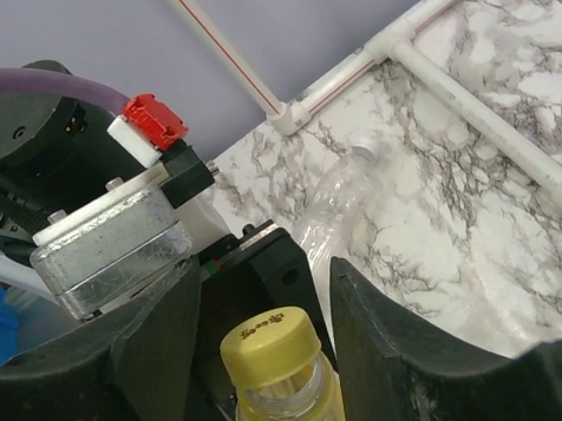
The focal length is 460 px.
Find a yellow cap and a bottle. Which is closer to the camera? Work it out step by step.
Yellow cap: at (273, 346), depth ~ 12.6 cm
Bottle: at (350, 186), depth ~ 53.5 cm
Comparison: 12.6 < 53.5
Answer: yellow cap
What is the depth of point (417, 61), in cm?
59.8
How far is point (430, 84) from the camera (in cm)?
57.5
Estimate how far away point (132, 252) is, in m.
0.137
